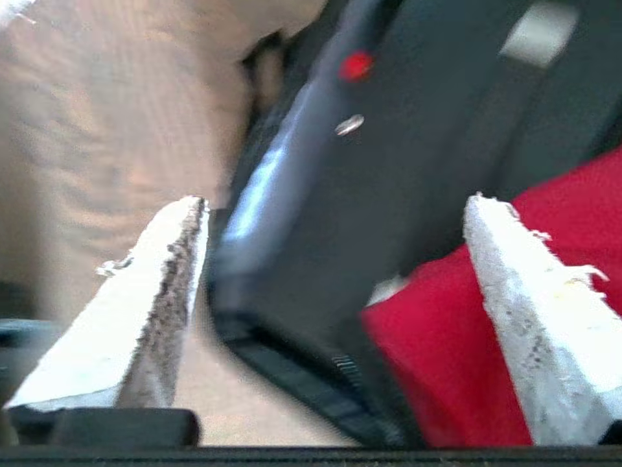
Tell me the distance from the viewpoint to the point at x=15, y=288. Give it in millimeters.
It's about 447 mm away.
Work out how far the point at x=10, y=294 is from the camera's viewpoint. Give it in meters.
Around 0.437 m.
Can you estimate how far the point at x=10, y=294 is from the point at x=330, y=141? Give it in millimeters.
It's about 403 mm.
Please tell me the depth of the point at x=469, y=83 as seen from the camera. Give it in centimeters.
That's 22.9 cm.
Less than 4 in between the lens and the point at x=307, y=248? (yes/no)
no
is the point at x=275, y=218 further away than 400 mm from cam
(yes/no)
no
